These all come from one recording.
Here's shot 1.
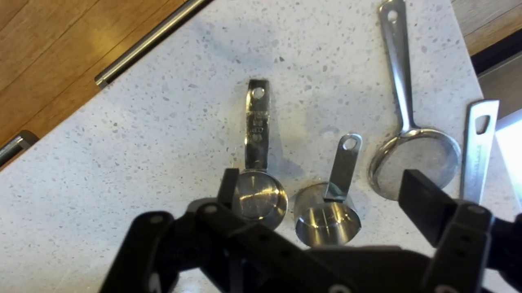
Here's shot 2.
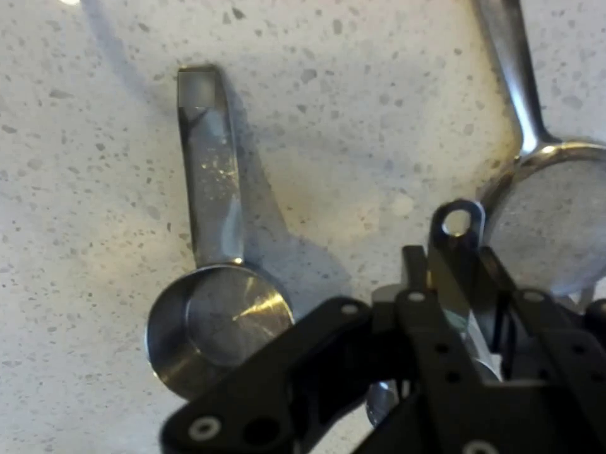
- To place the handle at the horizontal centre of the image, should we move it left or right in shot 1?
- left
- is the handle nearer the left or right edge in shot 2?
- left
